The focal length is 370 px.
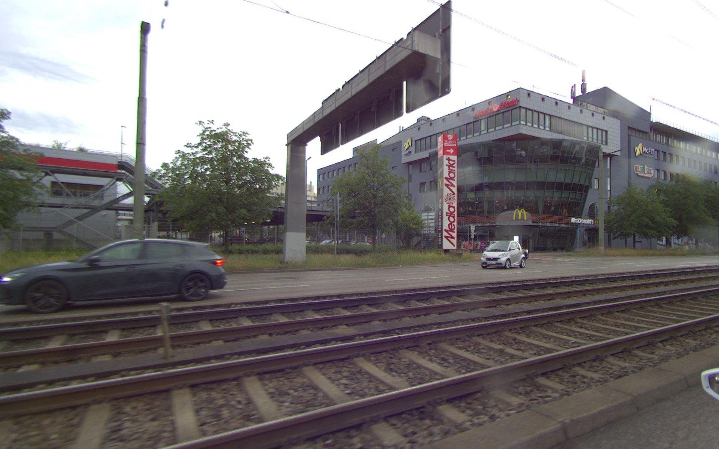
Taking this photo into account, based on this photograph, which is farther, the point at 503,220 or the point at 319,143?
the point at 503,220

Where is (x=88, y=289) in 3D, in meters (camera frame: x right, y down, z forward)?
(-5.58, 1.22, 7.51)

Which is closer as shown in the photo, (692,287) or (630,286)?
(692,287)

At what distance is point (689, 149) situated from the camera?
7677cm

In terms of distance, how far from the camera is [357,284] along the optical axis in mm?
10792

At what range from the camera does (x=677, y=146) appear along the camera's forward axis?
244ft

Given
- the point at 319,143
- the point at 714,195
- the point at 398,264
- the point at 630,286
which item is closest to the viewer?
the point at 630,286

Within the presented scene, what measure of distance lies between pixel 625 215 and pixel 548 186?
11.9 meters

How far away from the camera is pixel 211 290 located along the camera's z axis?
9815mm

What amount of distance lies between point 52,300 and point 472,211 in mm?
44739

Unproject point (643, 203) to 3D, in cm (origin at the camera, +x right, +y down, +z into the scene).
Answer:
(3169, -254, 4156)

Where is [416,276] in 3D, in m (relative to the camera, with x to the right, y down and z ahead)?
(1.95, 1.70, 13.23)

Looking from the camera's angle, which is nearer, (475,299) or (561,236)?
(475,299)

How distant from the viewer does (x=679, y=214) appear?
45532 millimetres

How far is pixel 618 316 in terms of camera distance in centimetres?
676

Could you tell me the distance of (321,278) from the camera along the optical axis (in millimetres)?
12973

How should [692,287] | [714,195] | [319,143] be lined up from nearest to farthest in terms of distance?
[692,287]
[319,143]
[714,195]

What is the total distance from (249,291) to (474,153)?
1978 inches

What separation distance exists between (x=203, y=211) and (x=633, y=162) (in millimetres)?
73496

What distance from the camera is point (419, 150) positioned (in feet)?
214

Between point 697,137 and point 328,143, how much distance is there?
94651mm

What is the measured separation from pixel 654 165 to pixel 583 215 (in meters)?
25.5

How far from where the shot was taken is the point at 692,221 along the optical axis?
150 feet
